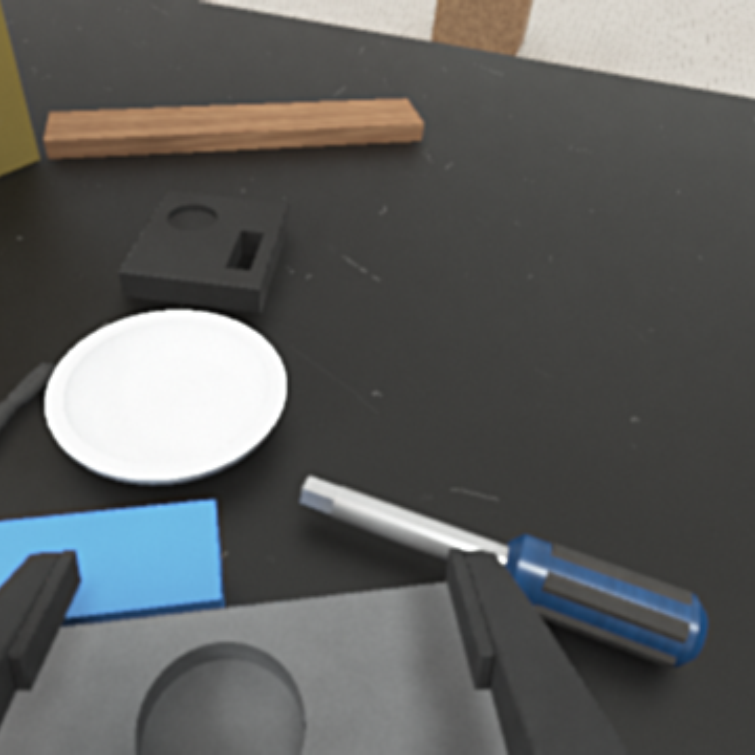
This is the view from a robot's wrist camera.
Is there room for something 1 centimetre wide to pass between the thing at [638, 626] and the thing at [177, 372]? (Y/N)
Y.
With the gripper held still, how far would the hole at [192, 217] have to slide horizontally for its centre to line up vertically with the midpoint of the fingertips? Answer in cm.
20
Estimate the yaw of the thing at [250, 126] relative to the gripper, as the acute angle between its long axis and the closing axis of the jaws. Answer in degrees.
11
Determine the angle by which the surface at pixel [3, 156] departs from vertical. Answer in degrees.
0
